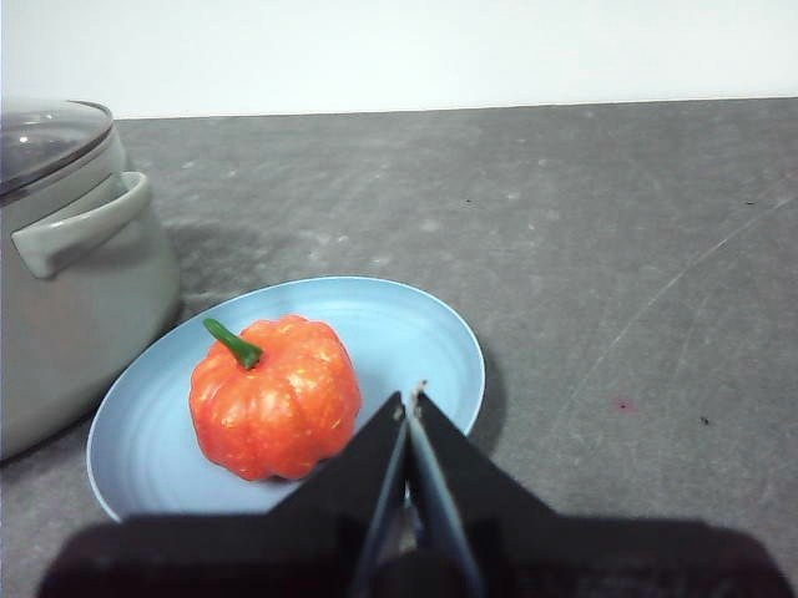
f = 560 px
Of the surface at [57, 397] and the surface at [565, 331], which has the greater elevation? surface at [57, 397]
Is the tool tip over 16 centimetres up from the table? no
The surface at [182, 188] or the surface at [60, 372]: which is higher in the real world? surface at [60, 372]
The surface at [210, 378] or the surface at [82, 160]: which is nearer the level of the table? surface at [210, 378]
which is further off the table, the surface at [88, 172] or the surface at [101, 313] surface at [88, 172]
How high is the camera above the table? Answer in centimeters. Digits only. 21.7
